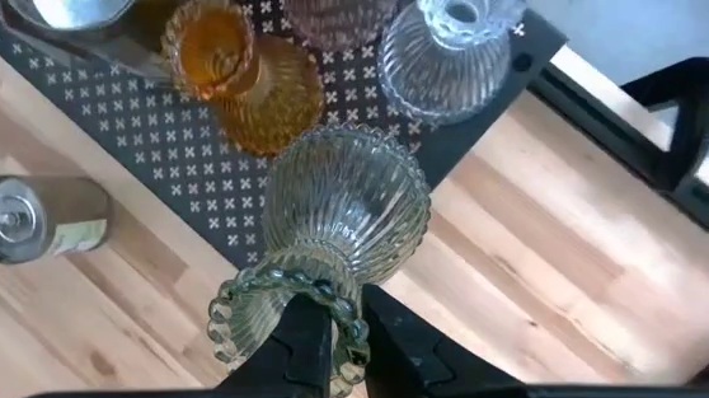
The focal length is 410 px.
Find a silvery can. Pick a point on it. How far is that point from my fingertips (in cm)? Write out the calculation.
Where the fingertips would meet: at (350, 301), depth ≈ 10.9 cm
Silvery can: at (38, 216), depth ≈ 33.2 cm
Forward = object depth − fingertip depth = 33.2 − 10.9 = 22.3 cm
Right of the fingertips ≈ -23.2 cm
Down from the fingertips ≈ -3.0 cm
Total distance = √(forward² + right² + down²) = √(22.3² + (-23.2)² + (-3.0)²) = 32.3 cm
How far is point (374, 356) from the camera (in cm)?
8.2
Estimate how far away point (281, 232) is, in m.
0.123
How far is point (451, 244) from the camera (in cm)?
35.9
